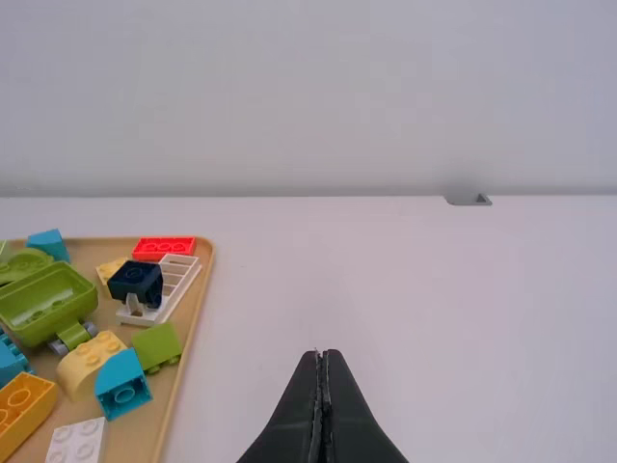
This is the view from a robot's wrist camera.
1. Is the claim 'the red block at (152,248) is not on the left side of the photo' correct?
No
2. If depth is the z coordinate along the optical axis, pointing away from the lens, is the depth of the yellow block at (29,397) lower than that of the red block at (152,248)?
Yes
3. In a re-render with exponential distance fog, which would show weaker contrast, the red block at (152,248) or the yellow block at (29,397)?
The red block
